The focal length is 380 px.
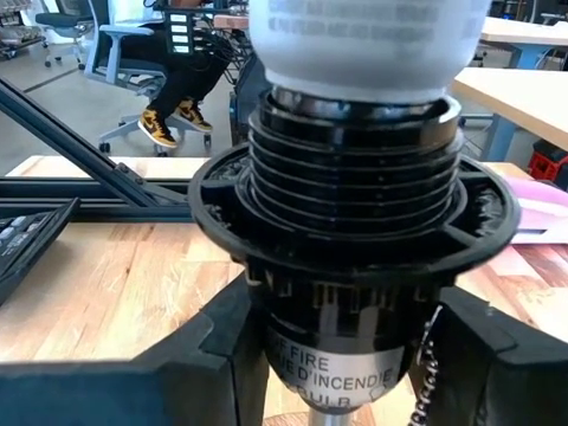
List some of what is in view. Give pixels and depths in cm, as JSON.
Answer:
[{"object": "black socket", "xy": [349, 237], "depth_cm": 6.4}]

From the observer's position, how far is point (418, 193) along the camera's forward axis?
64mm

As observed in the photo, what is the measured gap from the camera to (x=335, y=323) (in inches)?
2.72

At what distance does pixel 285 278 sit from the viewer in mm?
64

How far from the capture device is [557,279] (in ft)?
1.169

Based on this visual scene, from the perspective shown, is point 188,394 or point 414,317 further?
point 414,317

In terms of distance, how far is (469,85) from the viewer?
0.764m

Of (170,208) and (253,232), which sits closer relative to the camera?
(253,232)

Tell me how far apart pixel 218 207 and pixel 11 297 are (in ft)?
1.027

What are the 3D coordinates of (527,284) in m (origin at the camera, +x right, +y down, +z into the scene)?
(0.228, 0.067, 0.348)

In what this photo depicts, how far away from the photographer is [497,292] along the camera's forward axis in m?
0.337

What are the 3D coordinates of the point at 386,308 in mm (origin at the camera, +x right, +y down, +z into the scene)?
(18, 17, 67)

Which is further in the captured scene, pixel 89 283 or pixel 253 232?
pixel 89 283

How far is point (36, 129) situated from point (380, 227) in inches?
14.24

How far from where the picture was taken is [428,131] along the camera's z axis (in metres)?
0.061

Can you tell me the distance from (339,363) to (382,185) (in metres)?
0.036

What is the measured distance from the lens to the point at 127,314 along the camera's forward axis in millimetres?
296

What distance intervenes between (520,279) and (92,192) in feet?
1.397
